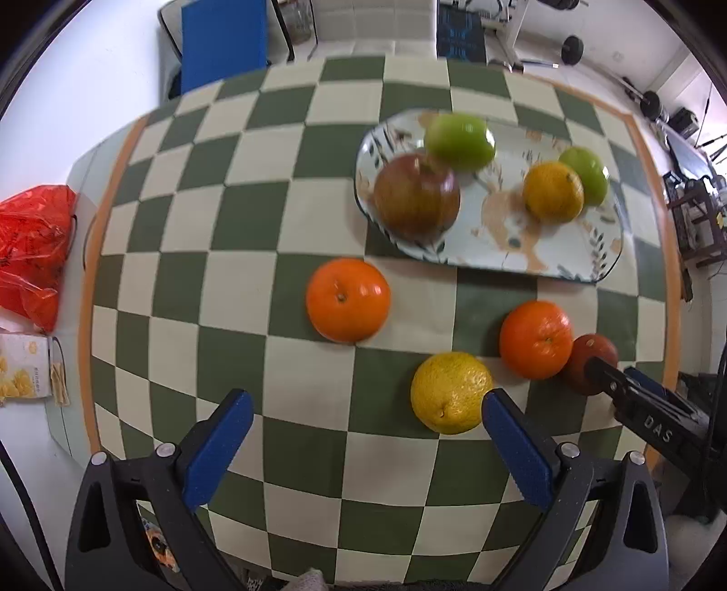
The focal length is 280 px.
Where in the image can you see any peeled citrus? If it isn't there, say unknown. unknown
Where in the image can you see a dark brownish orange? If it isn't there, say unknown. (579, 368)
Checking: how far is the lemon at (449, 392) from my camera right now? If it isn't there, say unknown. 163 mm
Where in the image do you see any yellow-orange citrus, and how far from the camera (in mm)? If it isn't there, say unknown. (551, 192), 173 mm
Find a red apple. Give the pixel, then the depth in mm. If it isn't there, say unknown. (416, 195), 170 mm
